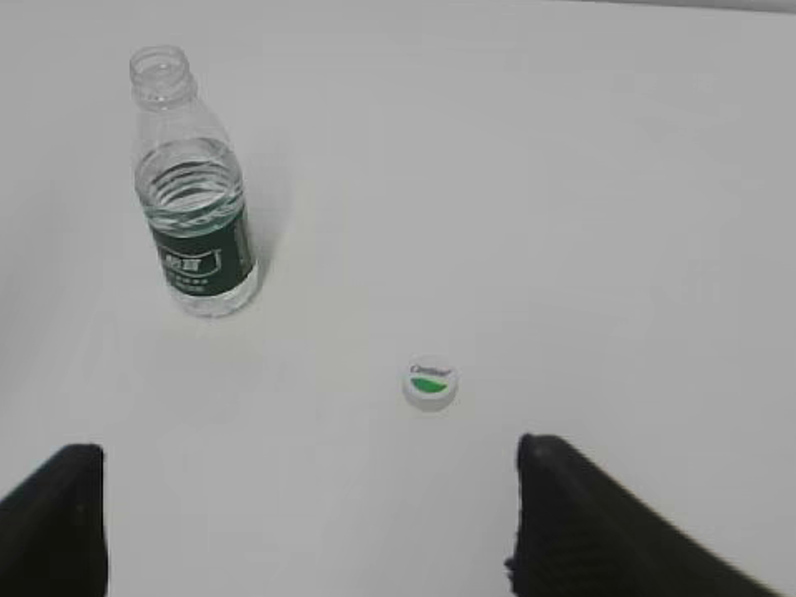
**Question:** Tell me which way, left or right, the TCP should go for the bottle at column 188, row 173. Tell me briefly.
**Answer:** Left, judging by the image.

**Question:** Would moving the gripper 0.56 meters in its pointing direction leave it still before the bottle at column 188, row 173?
**Answer:** Nope.

**Question:** depth of the white cap at column 432, row 381
Tell me briefly.
**Answer:** Maybe 0.478 meters.

